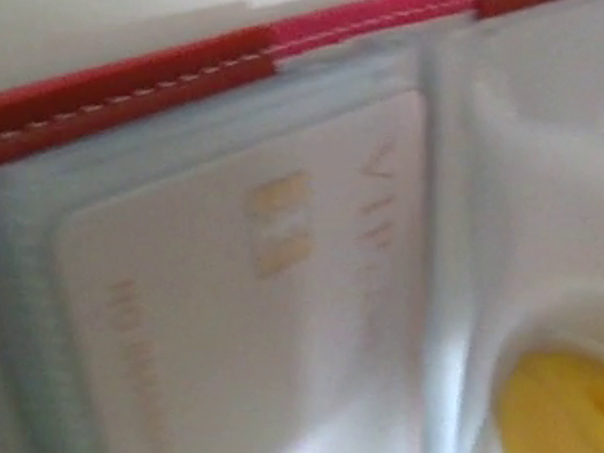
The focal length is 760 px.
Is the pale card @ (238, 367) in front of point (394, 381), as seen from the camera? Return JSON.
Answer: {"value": true}
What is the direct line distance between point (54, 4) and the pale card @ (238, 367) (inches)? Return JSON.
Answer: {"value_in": 1.7}
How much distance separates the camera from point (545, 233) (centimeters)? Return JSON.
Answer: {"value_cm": 10.1}
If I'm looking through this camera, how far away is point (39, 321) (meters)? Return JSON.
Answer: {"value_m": 0.076}
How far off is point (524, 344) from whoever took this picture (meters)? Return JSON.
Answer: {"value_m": 0.100}
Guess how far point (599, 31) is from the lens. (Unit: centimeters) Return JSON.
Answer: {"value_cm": 14.9}
